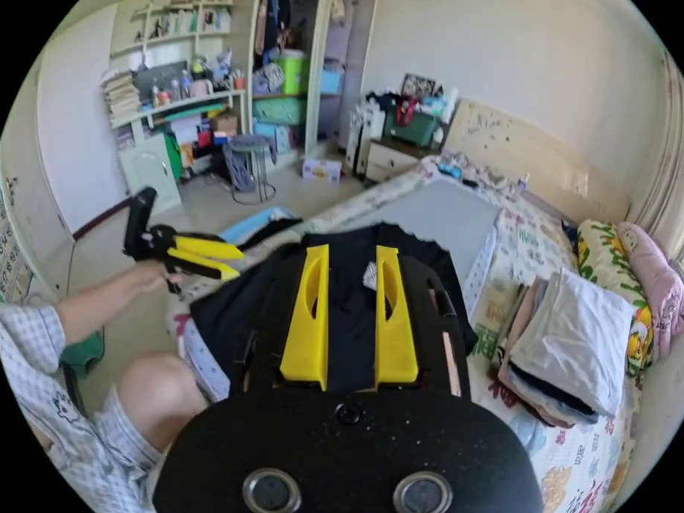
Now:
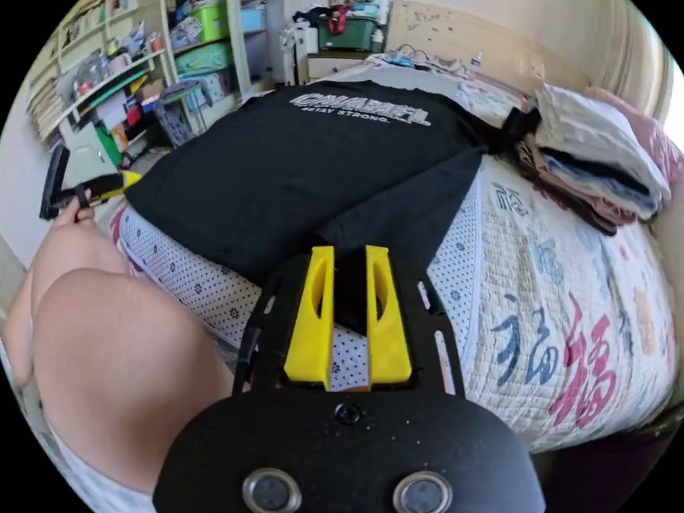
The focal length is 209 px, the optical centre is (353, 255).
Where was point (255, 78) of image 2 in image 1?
[321, 137]
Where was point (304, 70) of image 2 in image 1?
[364, 152]
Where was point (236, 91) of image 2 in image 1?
[301, 148]
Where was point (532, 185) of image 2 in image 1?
[493, 385]
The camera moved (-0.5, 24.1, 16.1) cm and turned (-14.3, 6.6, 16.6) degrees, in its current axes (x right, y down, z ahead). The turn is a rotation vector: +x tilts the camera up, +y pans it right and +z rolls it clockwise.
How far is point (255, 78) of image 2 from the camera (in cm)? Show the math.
In image 1: (321, 137)
Lens distortion: too large to triangulate
Depth ≈ 186.8 cm
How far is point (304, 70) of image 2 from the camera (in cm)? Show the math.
In image 1: (364, 152)
Lens distortion: too large to triangulate
Depth ≈ 139.2 cm
